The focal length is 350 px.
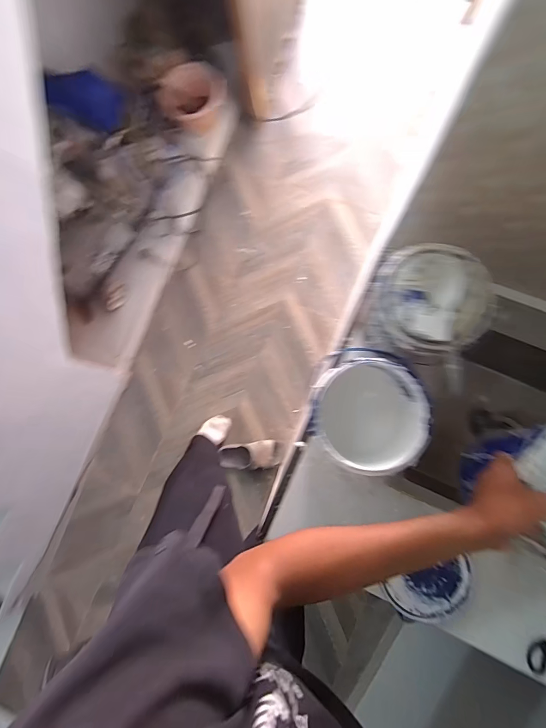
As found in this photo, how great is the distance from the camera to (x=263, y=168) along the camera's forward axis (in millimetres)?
1645

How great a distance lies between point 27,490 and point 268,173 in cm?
165.2

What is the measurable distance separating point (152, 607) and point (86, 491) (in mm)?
1536

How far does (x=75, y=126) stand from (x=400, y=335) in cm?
145.3

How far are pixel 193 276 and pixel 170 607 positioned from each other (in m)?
1.496

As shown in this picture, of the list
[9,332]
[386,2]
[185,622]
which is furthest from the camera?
[386,2]

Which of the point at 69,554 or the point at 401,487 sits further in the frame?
the point at 69,554

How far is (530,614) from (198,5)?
7.909 ft

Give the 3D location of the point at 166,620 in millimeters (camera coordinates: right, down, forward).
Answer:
(-65, 155, 209)

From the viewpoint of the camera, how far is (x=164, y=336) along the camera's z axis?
5.037 ft

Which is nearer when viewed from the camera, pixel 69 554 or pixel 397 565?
pixel 397 565

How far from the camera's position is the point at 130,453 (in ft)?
4.917

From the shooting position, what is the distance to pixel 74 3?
1396mm

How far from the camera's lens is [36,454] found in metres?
1.165

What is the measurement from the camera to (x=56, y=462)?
1297 millimetres

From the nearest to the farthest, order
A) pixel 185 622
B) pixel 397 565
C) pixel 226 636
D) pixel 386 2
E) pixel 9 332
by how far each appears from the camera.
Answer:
pixel 185 622 → pixel 226 636 → pixel 397 565 → pixel 9 332 → pixel 386 2

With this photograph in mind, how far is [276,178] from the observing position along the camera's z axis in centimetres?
164.3

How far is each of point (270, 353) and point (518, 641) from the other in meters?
1.147

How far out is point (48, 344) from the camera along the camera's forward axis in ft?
3.287

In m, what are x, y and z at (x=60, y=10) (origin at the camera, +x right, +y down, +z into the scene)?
(-0.848, -1.408, 1.375)

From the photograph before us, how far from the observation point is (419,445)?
45.8cm

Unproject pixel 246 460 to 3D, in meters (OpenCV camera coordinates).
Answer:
(-0.112, 0.402, 1.451)

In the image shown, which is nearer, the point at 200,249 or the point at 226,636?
the point at 226,636
